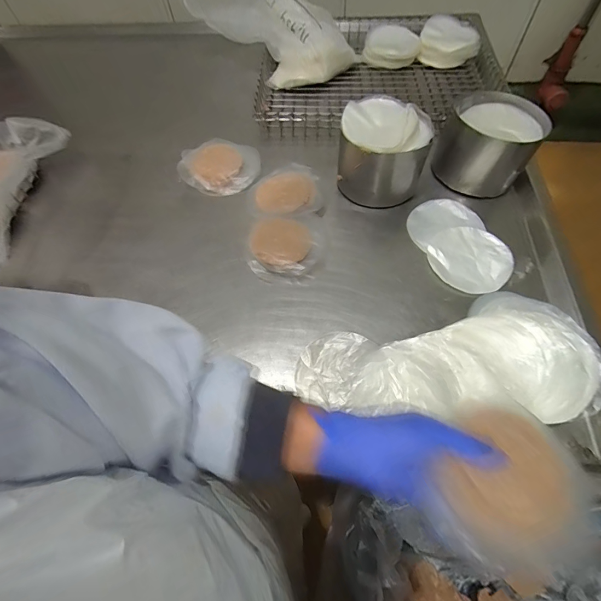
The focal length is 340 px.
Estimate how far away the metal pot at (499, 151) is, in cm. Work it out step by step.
Opposite edges: (522, 97), (453, 191)
True size: about 19.9 cm
Apparent size = sqrt((522 - 453)^2 + (191 - 97)^2) = 117 px
Distance from the camera = focal length * true size / apparent size = 340 * 19.9 / 117 = 57.8 cm
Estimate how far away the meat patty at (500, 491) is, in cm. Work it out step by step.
Opposite edges: (435, 481), (571, 481)
True size: about 10.8 cm
Apparent size = 571 - 435 = 136 px
Distance from the camera = focal length * true size / apparent size = 340 * 10.8 / 136 = 27.0 cm
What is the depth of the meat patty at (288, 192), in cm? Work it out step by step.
Opposite edges: (254, 199), (315, 186)
True size: about 10.6 cm
Apparent size = sqrt((315 - 254)^2 + (199 - 186)^2) = 62 px
Distance from the camera = focal length * true size / apparent size = 340 * 10.6 / 62 = 58.1 cm
